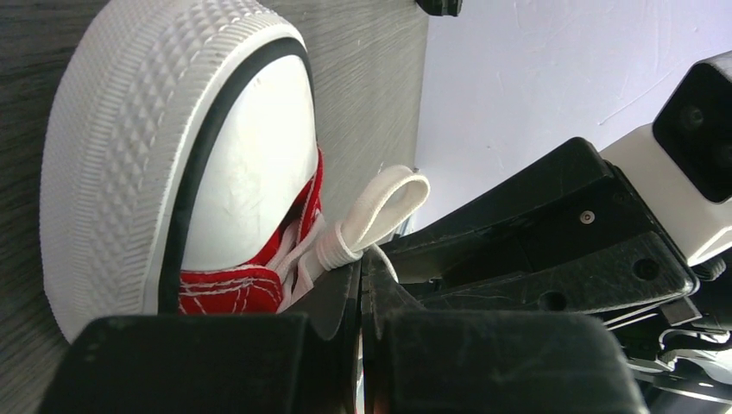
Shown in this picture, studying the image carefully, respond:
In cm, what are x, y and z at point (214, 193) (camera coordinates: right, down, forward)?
(-2.8, -0.3, 7.0)

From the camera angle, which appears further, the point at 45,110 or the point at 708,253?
the point at 708,253

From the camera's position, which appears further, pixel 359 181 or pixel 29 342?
pixel 359 181

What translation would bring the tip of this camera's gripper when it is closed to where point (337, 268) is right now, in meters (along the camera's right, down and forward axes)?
(-0.006, 0.001, -0.033)

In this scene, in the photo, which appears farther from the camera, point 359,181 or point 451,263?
point 359,181

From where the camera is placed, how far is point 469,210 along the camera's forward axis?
16.1 centimetres

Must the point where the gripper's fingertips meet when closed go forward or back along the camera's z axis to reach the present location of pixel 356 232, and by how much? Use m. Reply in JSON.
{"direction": "back", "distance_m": 0.035}

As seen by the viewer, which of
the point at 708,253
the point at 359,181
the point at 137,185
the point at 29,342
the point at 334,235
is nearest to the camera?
the point at 137,185

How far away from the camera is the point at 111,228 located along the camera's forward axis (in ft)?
0.210

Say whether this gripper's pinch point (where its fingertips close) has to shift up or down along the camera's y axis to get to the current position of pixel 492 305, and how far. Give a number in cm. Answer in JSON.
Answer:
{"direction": "down", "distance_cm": 1.9}

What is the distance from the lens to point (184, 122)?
0.200ft

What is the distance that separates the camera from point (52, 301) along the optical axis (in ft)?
0.247

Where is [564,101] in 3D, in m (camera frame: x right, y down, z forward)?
(0.330, -0.178, 0.617)

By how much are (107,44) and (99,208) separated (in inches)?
1.08

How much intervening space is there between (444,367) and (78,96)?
0.226ft

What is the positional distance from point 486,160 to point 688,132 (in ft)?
1.921

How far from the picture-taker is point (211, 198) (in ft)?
0.229

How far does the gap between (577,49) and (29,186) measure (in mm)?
680

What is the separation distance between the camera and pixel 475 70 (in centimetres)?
62.9

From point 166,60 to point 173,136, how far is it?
0.50 inches

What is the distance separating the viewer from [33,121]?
7.6cm

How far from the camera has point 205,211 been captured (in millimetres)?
70

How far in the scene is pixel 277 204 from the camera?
0.091m

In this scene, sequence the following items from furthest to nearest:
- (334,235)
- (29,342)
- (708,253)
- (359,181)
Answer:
(359,181)
(708,253)
(334,235)
(29,342)

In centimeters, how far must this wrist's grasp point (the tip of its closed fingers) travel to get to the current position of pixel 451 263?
4.9

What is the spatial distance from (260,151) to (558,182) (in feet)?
0.415

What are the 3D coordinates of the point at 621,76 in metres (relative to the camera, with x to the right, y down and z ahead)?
(0.398, -0.205, 0.575)
